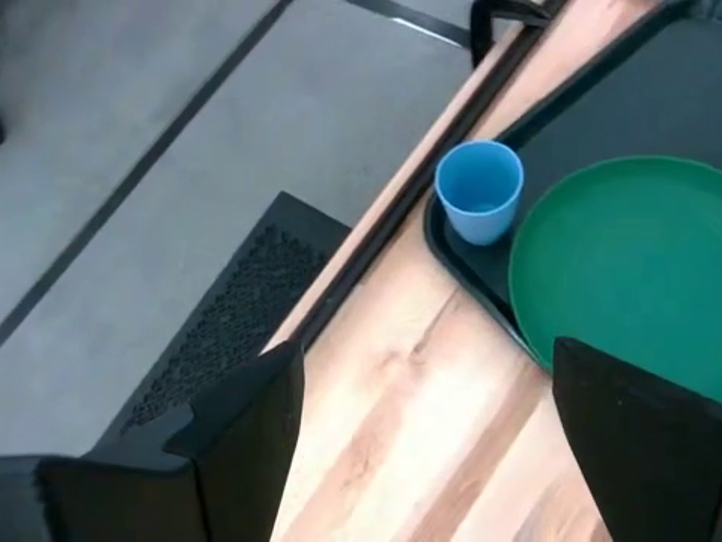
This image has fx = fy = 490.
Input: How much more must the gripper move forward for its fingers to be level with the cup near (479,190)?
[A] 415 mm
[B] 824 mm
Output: A
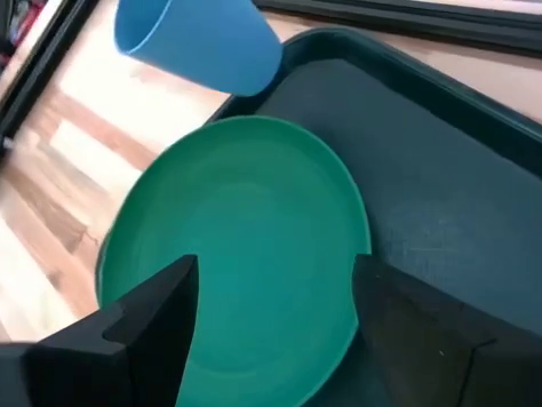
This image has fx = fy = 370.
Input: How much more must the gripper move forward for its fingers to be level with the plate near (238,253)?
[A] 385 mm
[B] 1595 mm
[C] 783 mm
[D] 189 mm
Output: D
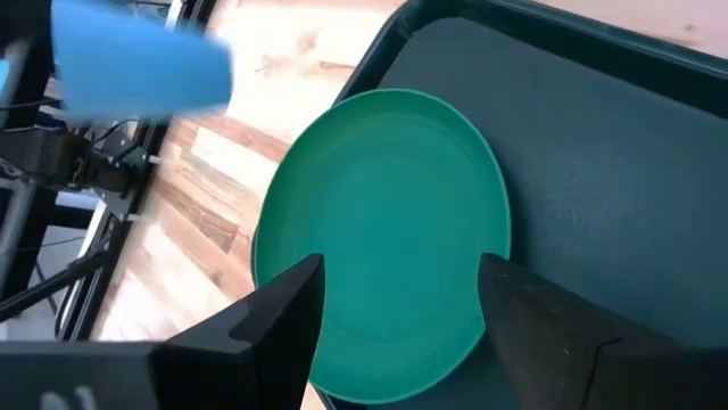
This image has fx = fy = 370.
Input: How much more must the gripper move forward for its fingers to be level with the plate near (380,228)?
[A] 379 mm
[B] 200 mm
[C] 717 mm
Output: B
